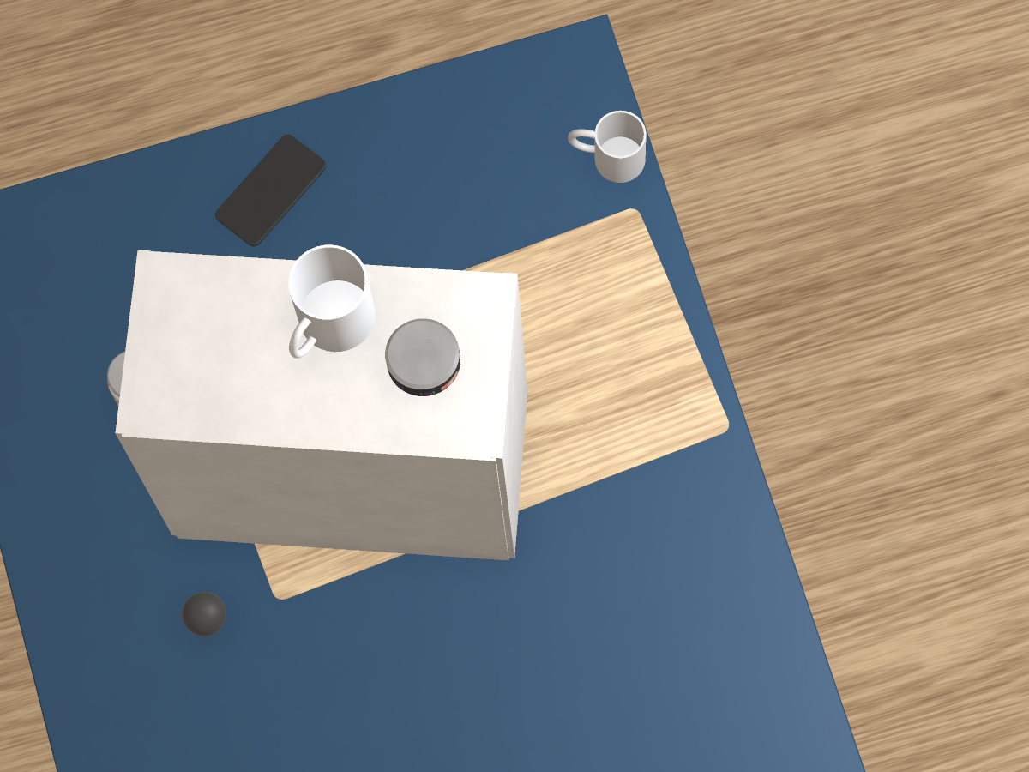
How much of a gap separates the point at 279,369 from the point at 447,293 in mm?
212

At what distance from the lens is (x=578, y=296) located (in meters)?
3.87

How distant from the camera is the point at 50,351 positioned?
3871 mm

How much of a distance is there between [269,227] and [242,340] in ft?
1.81

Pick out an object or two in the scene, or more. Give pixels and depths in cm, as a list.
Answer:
- ball (203, 614): 369.9 cm
- can (423, 357): 332.8 cm

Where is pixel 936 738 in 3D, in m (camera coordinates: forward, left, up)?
(4.324, -0.624, -0.521)

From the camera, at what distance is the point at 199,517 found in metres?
3.67

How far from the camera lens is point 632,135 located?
154.29 inches

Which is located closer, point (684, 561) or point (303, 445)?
point (303, 445)

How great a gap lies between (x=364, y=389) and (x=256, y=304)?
163 mm

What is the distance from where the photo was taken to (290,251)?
3903 mm

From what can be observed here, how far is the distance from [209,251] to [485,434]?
72.3cm

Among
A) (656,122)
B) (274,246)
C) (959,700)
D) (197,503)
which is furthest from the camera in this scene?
(656,122)

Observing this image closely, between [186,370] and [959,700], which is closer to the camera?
[186,370]

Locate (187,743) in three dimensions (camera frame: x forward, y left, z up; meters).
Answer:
(3.707, 0.414, -0.452)

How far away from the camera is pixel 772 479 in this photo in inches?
175.26

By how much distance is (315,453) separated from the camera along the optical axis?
131.96 inches

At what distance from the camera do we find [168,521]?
3.70 meters
